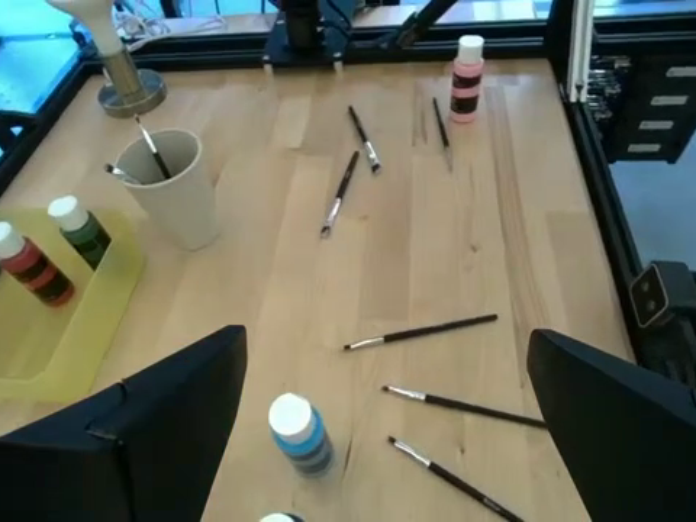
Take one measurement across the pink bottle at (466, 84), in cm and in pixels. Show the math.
True size ~ 10.2 cm
Edges: (462, 123), (472, 35)
Apparent size = sqrt((472 - 462)**2 + (123 - 35)**2) = 89 px
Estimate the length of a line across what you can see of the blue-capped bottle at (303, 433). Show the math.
True size ~ 3.1 cm
Edges: (277, 444), (323, 426)
Apparent size = sqrt((323 - 277)**2 + (444 - 426)**2) = 49 px
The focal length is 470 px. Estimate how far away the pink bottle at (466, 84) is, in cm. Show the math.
Distance from the camera = focal length * true size / apparent size = 470 * 10.2 / 89 = 53.9 cm
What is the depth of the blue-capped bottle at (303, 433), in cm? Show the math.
Distance from the camera = focal length * true size / apparent size = 470 * 3.1 / 49 = 29.7 cm
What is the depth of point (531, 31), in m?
0.679
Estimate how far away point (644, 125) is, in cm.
71.5
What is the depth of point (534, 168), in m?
0.535
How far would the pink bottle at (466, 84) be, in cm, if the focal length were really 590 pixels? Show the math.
Distance from the camera = focal length * true size / apparent size = 590 * 10.2 / 89 = 67.6 cm
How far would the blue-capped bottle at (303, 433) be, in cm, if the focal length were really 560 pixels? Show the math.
Distance from the camera = focal length * true size / apparent size = 560 * 3.1 / 49 = 35.4 cm
